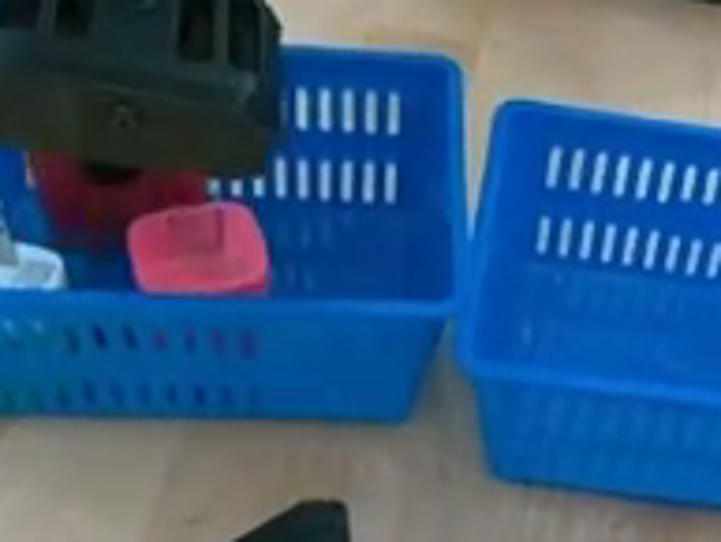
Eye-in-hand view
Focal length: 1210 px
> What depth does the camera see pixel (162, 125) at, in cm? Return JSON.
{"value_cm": 26.5}
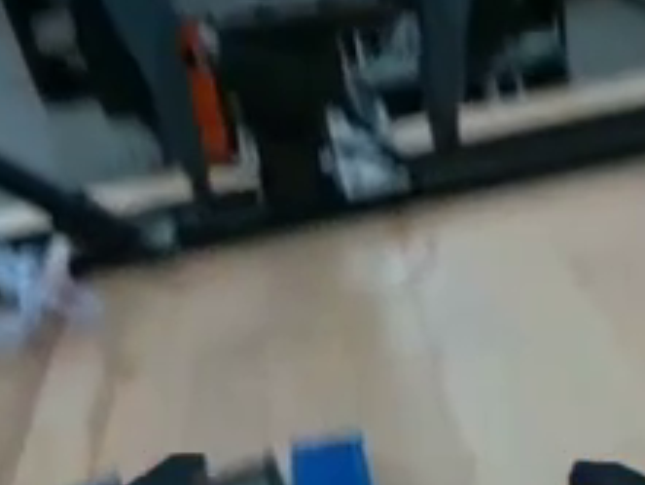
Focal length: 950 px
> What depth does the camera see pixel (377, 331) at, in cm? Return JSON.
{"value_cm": 55.9}
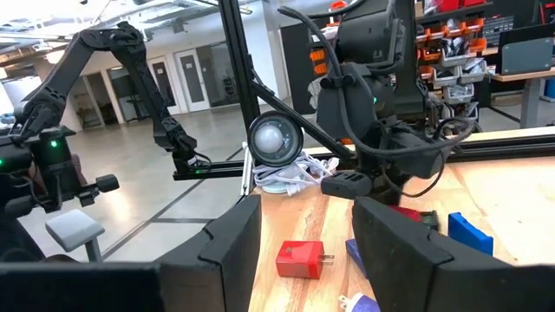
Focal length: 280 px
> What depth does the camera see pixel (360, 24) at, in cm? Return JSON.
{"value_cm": 32.9}
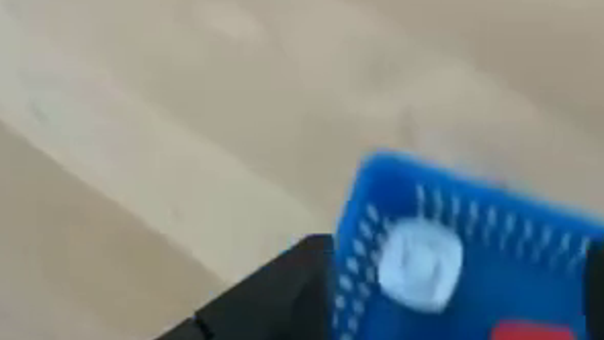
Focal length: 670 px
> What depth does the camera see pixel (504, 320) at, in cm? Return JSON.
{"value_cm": 26.4}
